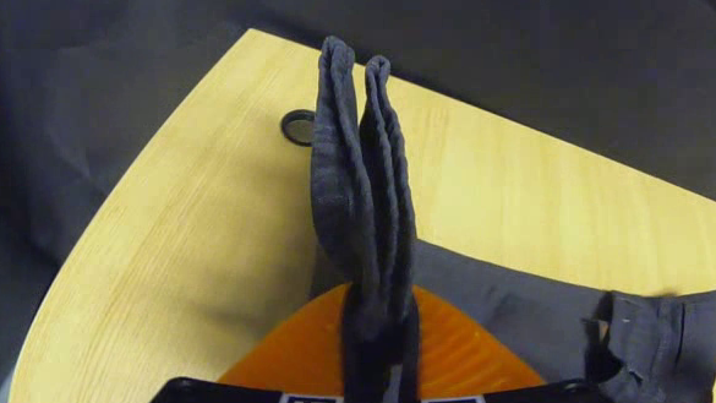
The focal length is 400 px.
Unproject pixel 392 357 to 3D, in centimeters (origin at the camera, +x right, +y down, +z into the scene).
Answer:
(1.0, 5.7, 11.5)

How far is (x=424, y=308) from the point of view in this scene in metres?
0.13

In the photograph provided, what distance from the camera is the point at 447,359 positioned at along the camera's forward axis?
0.10 m

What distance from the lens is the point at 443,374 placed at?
91 mm

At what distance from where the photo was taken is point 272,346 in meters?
0.11

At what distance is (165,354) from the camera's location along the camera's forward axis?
23.3 centimetres

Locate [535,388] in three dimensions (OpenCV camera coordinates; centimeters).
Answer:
(3.8, 5.1, 7.4)

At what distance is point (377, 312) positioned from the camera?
0.420ft

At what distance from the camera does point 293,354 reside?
0.10m

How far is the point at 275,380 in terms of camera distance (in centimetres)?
8.8

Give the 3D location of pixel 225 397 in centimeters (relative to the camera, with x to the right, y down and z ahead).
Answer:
(-2.9, 5.1, 7.4)

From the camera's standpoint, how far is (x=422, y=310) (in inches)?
5.01
